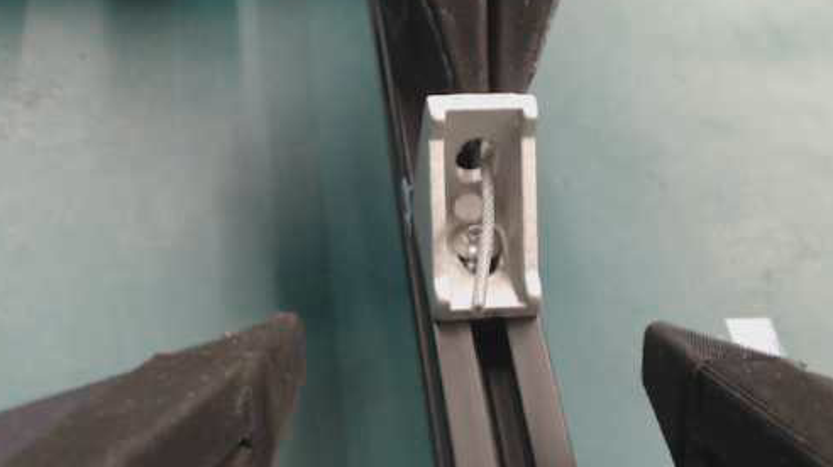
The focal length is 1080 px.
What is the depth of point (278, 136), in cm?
26.0
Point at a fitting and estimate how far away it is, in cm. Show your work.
Location: (512, 203)
Edge pixels: (474, 93), (480, 317)
Apparent size = √((480 − 474)² + (317 − 93)²) = 224 px
Real size ≈ 3.8 cm
Depth = focal length × real size / apparent size = 1080 × 3.8 / 224 = 18.3 cm
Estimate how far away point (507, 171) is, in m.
0.190
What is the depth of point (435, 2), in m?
0.186
